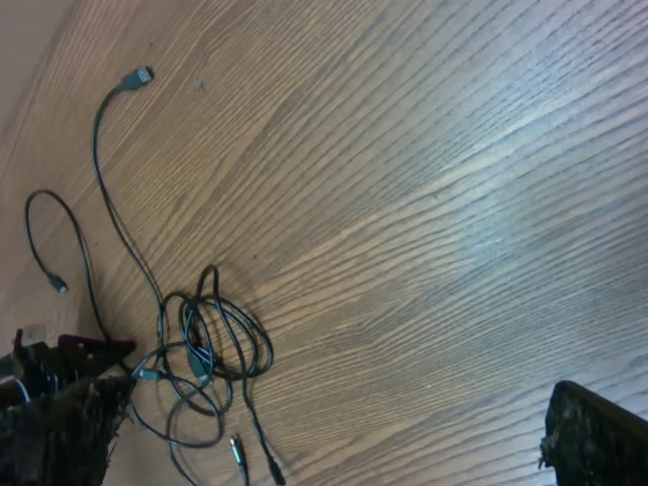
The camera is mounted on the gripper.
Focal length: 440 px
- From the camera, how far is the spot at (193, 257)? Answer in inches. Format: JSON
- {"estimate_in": 18.1}
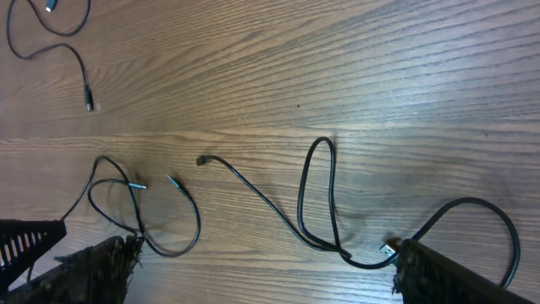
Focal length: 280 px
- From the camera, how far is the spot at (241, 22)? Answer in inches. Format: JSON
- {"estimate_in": 13.7}
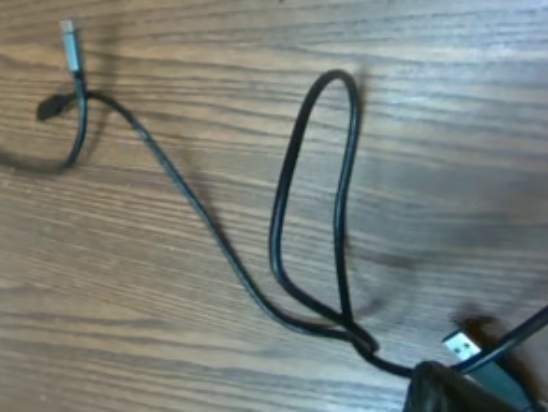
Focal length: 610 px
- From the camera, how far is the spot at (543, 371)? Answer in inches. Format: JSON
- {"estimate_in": 11.9}
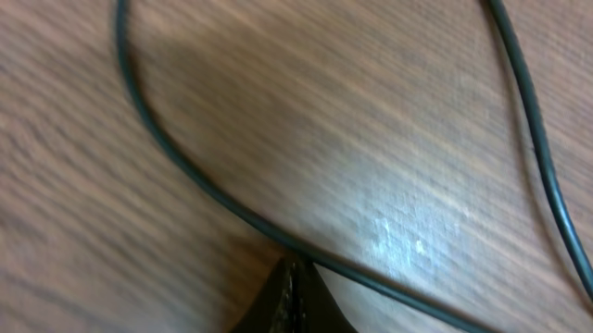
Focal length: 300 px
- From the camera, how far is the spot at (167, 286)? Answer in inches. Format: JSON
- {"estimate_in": 3.9}
